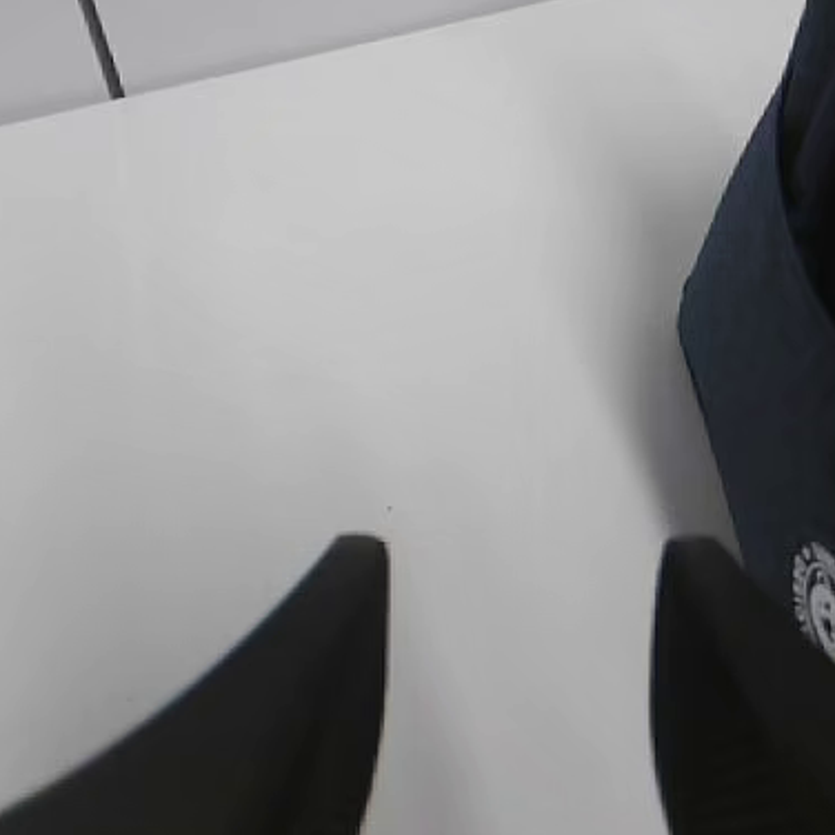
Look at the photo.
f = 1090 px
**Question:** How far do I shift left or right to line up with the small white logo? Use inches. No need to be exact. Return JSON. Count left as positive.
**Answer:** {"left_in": -3}

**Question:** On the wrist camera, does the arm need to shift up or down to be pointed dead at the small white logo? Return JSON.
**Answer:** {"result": "down"}

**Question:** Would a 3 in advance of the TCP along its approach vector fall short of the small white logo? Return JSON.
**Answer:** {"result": true}

